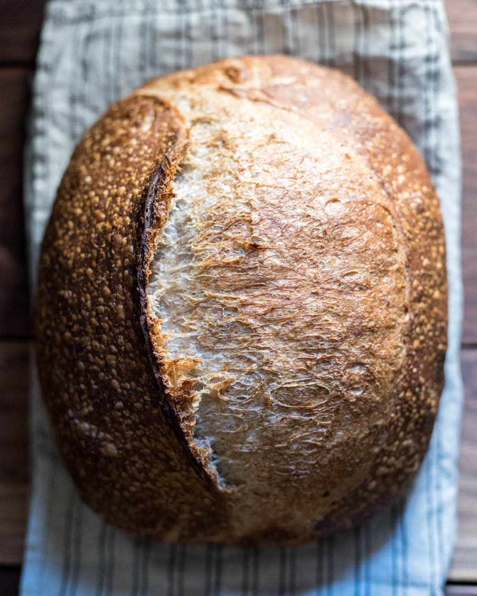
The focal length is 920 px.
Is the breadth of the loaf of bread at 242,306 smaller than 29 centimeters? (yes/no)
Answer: Yes
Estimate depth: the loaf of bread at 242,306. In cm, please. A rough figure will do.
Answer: 45 centimeters
